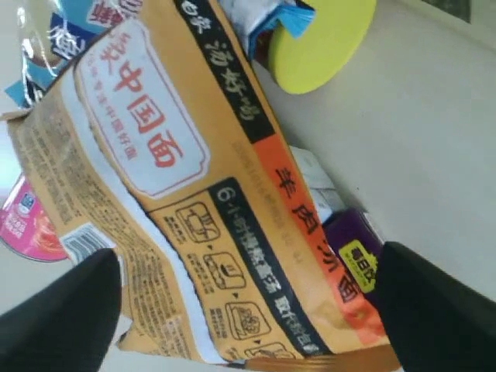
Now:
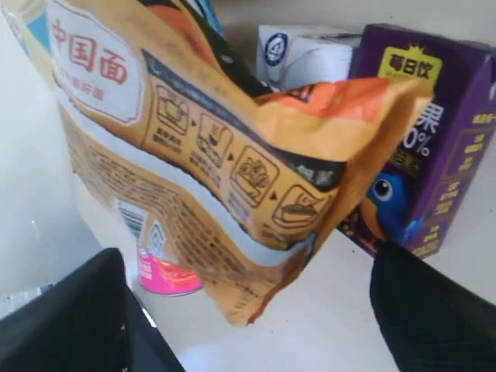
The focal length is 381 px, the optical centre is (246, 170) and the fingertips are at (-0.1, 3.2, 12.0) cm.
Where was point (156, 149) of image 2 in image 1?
[161, 226]
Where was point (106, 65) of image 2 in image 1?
[158, 142]
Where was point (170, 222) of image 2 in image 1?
[137, 275]
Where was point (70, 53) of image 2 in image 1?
[132, 105]
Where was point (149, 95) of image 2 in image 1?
[179, 197]
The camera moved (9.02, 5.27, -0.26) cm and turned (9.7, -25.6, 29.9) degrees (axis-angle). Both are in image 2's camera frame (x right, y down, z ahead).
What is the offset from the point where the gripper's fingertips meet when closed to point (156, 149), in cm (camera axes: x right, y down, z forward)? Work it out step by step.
In image 1: (161, 226)
Lens distortion: small
Without the rotation = (161, 226) rotated by (-9.7, 25.6, -29.9) degrees = (387, 286)
Parallax in x = 387 - 156 = 231 px
Pixels from centre = 387 - 246 = 141 px
Depth = (focal length * move right - pixels from centre * move ahead) / parallax = (381 * 9.02 - 141 * (-0.26)) / 231 = (3436.62 - (-36.66)) / 231 = 3473.28 / 231 = 15.0 cm
Right of the camera = (x - centre x) * depth / focal length = (156 - 246) * 15.0 / 381 = -3.5 cm
Down from the camera = (y - centre y) * depth / focal length = (149 - 170) * 15.0 / 381 = -0.8 cm
From the fingertips = (right, down, depth) - fingertips = (-3.5, -0.8, 15.0) - (-0.1, 3.2, 12.0) = (-3.4, -4.0, 3.0) cm
Between the fingers? no
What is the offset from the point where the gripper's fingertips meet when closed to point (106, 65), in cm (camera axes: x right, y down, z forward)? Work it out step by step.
In image 1: (158, 142)
Lens distortion: small
Without the rotation = (158, 142) rotated by (-9.7, 25.6, -29.9) degrees = (338, 208)
Parallax in x = 338 - 106 = 232 px
Pixels from centre = 338 - 246 = 92 px
Depth = (focal length * move right - pixels from centre * move ahead) / parallax = (381 * 9.02 - 92 * (-0.26)) / 232 = (3436.62 - (-23.92)) / 232 = 3460.54 / 232 = 14.9 cm
Right of the camera = (x - centre x) * depth / focal length = (106 - 246) * 14.9 / 381 = -5.5 cm
Down from the camera = (y - centre y) * depth / focal length = (65 - 170) * 14.9 / 381 = -4.1 cm
From the fingertips = (right, down, depth) - fingertips = (-5.5, -4.1, 14.9) - (-0.1, 3.2, 12.0) = (-5.4, -7.3, 2.9) cm
Between the fingers? no
